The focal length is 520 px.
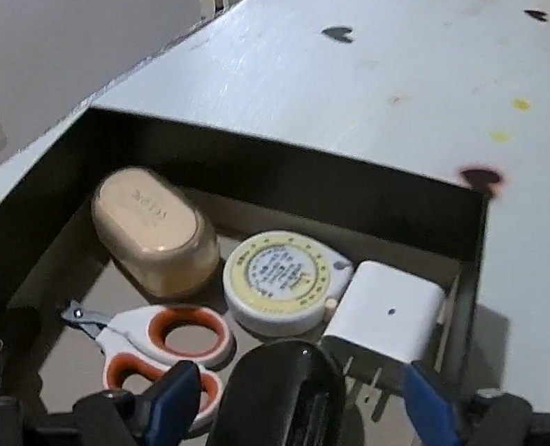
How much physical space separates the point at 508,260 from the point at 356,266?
8.7 centimetres

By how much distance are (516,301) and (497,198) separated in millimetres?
73

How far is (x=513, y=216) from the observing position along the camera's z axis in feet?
0.91

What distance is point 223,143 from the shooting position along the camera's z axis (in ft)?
0.76

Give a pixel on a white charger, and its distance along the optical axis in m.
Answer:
(391, 316), 0.206 m

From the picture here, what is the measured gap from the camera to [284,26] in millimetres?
432

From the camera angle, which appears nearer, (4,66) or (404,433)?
(404,433)

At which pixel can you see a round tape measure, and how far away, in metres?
(282, 285), 0.230 metres

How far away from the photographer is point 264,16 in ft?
1.46

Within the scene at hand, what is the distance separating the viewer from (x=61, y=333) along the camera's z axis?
0.24m

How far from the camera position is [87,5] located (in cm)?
110.7

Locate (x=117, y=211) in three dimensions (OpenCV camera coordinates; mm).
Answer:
(-74, -6, 237)

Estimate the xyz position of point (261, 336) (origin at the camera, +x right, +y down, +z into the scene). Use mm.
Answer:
(-6, 51, 232)

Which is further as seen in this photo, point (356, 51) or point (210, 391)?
point (356, 51)

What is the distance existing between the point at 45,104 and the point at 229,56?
0.91 metres

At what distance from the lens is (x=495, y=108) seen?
1.138 ft

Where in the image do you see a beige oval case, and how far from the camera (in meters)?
(156,232), 0.227 meters

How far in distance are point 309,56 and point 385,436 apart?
0.974 ft

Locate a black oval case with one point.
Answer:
(275, 428)

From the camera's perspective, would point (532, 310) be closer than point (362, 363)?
No

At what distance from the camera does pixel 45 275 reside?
0.24m

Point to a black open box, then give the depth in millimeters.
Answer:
[268, 162], 230 millimeters
